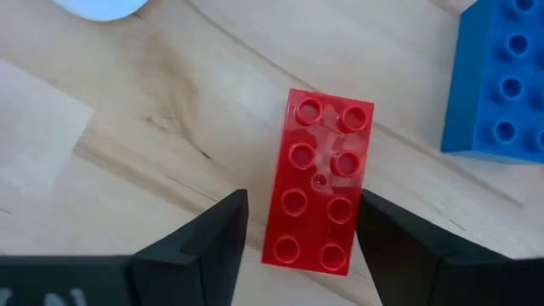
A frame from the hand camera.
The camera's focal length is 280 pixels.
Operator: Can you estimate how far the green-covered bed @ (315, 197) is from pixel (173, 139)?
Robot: I don't see a green-covered bed.
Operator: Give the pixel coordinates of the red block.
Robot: (320, 195)
